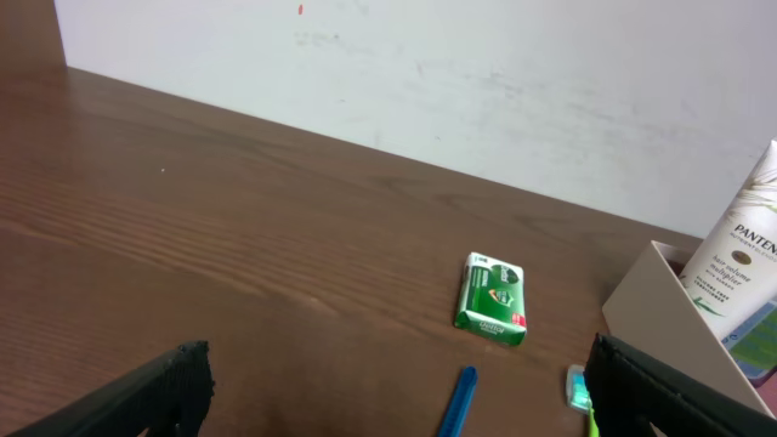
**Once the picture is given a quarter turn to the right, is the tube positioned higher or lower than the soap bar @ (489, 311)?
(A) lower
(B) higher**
A

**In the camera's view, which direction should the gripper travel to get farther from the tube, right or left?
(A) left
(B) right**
A

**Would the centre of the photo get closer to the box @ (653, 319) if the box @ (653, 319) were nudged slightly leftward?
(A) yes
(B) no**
A

